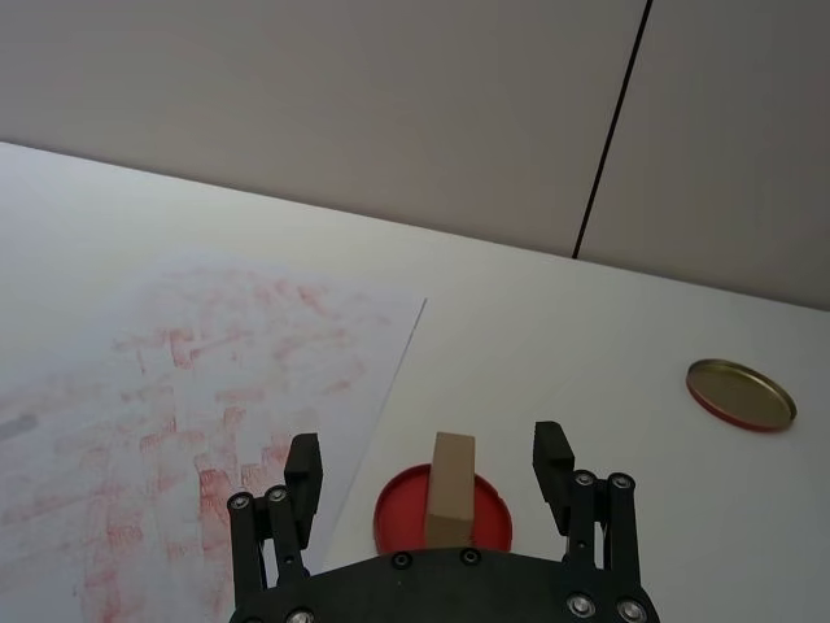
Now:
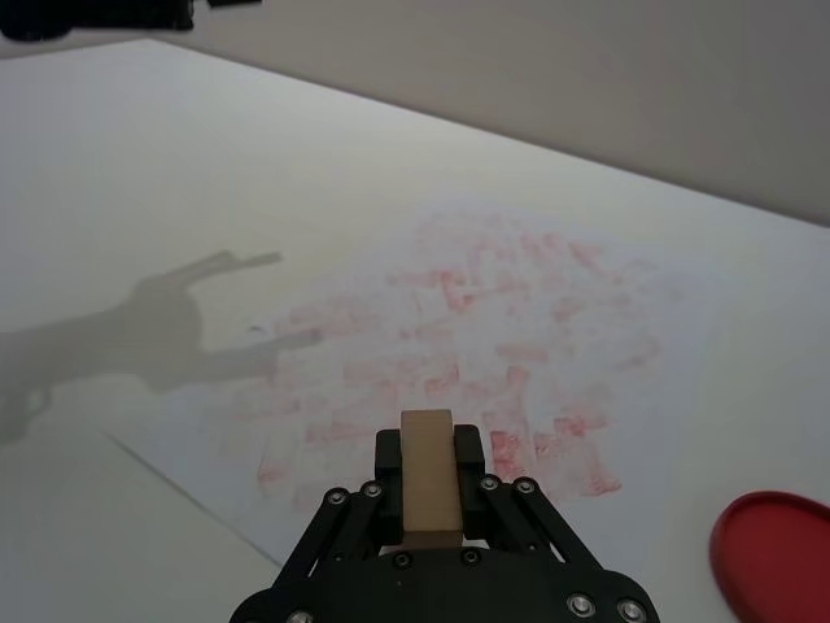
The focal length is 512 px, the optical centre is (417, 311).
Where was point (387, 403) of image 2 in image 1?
[97, 468]
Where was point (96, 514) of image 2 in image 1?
out of view
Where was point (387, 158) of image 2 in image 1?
[126, 223]
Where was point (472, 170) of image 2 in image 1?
[215, 227]
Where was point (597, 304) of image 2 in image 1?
[315, 339]
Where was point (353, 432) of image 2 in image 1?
[58, 504]
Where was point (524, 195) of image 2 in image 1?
[263, 246]
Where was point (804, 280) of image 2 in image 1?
[489, 293]
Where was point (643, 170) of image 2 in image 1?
[378, 211]
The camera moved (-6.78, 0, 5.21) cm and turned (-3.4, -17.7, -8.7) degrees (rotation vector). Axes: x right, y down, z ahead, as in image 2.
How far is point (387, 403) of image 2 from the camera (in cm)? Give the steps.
In image 1: (97, 468)
Lens distortion: small
With the camera's turn undone = (97, 468) rotated by (3.4, 17.7, 8.7) degrees = (274, 385)
Shift in x = 274 - 387 = -113 px
Pixels from centre = 274 - 417 = -143 px
Depth = (focal length * move right - pixels from centre * move ahead) / shift = (512 * (-6.78) - (-143) * 5.21) / (-113) = (-3471.36 - (-745.03)) / (-113) = -2726.33 / (-113) = 24.1 cm
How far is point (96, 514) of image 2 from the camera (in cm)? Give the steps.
In image 1: out of view, so can't triangulate
Depth ≈ 19.2 cm
